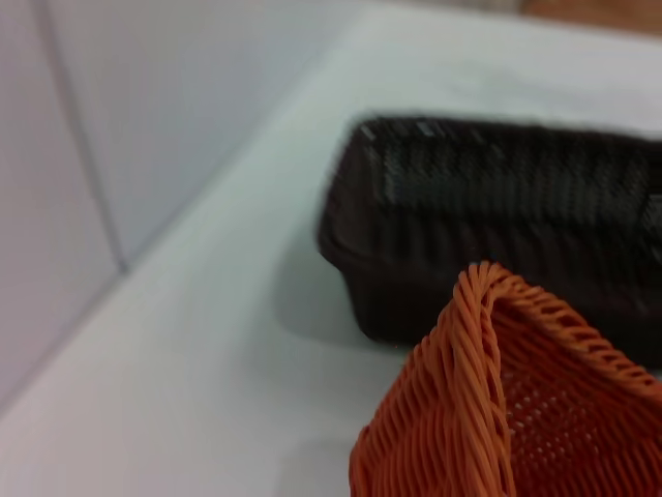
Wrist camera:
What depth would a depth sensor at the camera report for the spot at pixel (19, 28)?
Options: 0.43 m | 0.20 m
0.43 m
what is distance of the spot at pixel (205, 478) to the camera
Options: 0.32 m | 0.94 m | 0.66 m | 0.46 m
0.46 m
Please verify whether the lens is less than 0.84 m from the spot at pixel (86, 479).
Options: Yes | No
Yes
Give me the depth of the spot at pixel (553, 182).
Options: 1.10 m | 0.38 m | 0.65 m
0.65 m
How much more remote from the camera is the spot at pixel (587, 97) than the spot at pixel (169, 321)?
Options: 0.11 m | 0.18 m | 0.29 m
0.29 m
